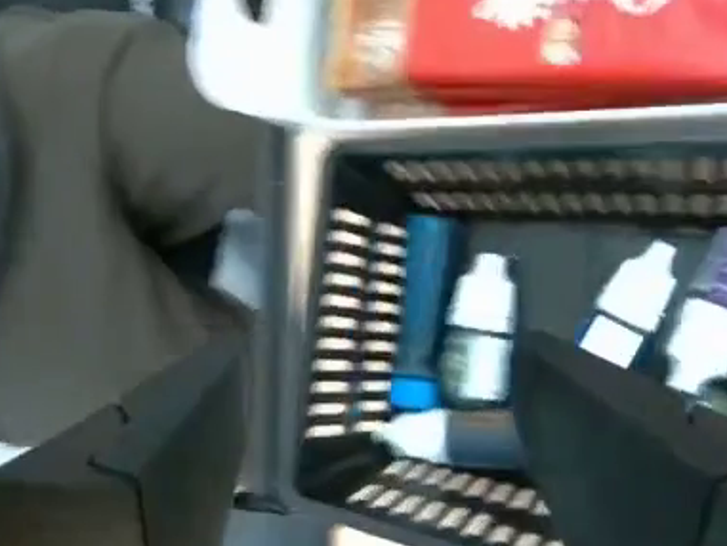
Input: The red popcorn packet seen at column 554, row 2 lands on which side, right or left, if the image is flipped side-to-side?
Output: Left
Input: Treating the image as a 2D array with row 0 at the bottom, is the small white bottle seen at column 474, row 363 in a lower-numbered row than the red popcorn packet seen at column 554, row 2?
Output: Yes
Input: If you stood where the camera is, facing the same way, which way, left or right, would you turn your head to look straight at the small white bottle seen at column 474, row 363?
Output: Right
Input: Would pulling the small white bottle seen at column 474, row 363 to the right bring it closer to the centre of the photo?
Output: No
